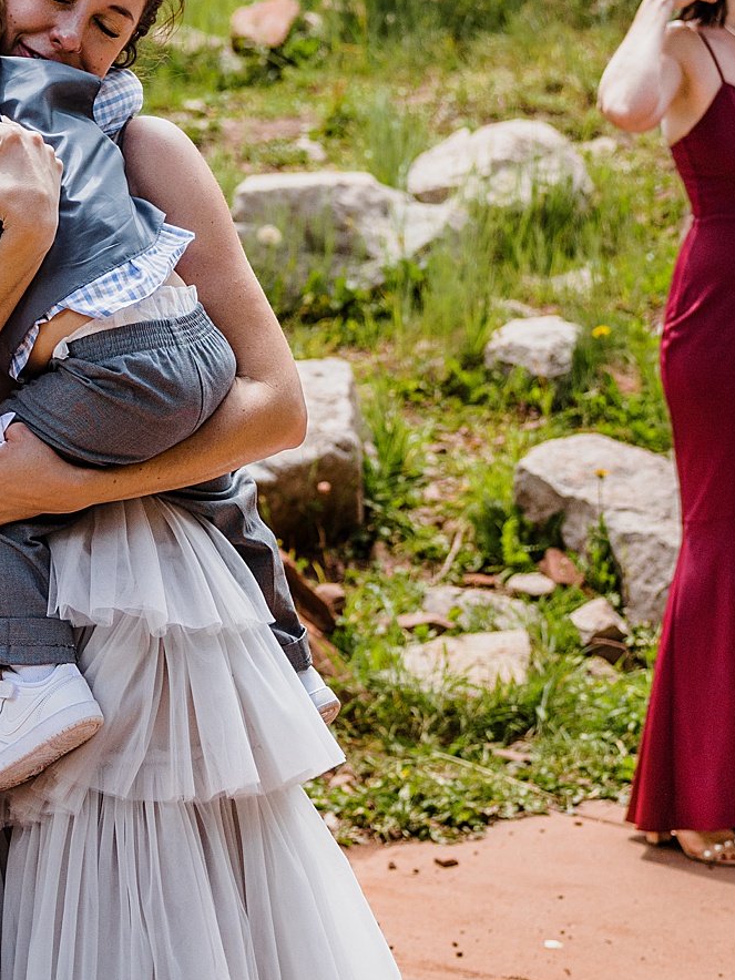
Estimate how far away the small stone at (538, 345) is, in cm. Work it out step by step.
Endpoints: (484, 349), (575, 349)
Actual size ≈ 34.5 cm
Size in pixels = 575 − 484 = 91 px
Focal length ≈ 2050 px
Distance from the camera = focal length × actual size / size in pixels = 2050 × 34.5 / 91 = 777.2 cm
